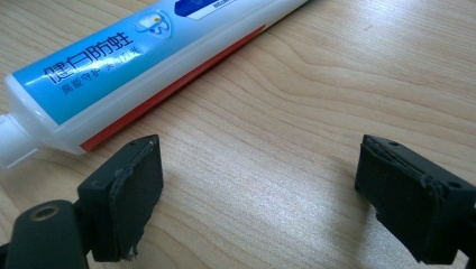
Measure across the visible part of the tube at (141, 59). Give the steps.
Real span ≈ 3.7 cm
Edge pixels: (122, 20), (162, 100)
Span in the image = sqrt((162 - 122)^2 + (100 - 20)^2) = 89 px
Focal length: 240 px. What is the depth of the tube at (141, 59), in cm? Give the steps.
Depth = focal length * real span / span in the image = 240 * 3.7 / 89 = 10.0 cm
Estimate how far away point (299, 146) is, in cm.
11.2
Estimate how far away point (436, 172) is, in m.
0.060
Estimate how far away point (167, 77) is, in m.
0.106
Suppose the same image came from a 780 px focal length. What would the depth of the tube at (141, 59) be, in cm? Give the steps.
Depth = focal length * real span / span in the image = 780 * 3.7 / 89 = 32.4 cm
